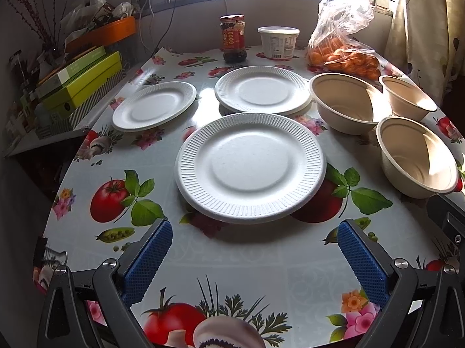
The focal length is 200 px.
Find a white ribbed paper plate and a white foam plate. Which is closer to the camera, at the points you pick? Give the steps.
White ribbed paper plate: pixel (249, 89), depth ≈ 36.1 cm
White foam plate: pixel (247, 167), depth ≈ 23.5 cm
Compare the depths: 23.5 < 36.1
Answer: white foam plate
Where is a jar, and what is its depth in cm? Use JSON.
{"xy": [233, 24], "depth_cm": 42.7}
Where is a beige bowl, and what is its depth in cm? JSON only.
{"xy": [351, 105], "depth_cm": 30.3}
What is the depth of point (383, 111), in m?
0.250
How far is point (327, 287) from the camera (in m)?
0.138
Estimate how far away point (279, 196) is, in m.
0.202
